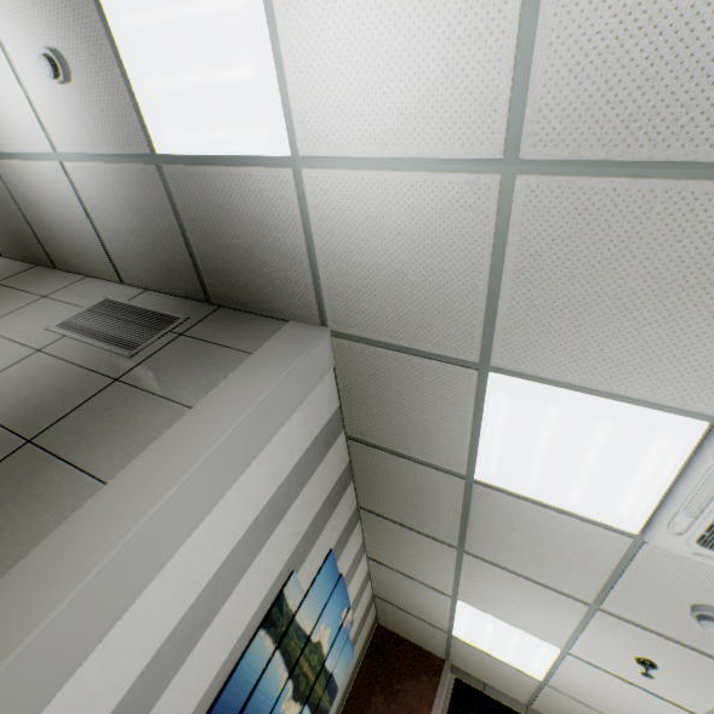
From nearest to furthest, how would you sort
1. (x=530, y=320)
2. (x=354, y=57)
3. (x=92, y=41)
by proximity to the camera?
1. (x=354, y=57)
2. (x=530, y=320)
3. (x=92, y=41)

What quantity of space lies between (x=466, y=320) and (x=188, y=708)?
2492mm

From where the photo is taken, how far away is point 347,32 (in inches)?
56.6

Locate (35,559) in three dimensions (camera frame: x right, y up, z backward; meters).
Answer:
(-1.16, -0.73, -1.45)

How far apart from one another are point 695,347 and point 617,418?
1.62 ft

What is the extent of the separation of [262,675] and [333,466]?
1.45 m

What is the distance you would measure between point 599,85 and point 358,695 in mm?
6403

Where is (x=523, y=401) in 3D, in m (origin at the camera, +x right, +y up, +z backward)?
(0.90, -0.24, -2.07)

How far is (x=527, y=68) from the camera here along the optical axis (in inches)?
49.7

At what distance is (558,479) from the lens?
2288 mm

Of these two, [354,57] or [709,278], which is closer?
[709,278]

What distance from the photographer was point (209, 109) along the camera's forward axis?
1.92 meters

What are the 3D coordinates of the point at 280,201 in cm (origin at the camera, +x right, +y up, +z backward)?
(-40, 82, -205)

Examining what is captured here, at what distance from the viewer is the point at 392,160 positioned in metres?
1.66

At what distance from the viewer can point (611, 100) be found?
120 centimetres

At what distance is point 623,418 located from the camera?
185 cm

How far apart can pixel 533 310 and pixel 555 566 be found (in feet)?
6.97

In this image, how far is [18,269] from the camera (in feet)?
12.7

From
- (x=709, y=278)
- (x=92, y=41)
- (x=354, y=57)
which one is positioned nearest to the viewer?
(x=709, y=278)

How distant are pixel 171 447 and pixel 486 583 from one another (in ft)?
9.88

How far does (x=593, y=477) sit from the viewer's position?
2151mm

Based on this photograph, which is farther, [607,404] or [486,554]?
[486,554]

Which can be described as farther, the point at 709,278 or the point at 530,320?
the point at 530,320
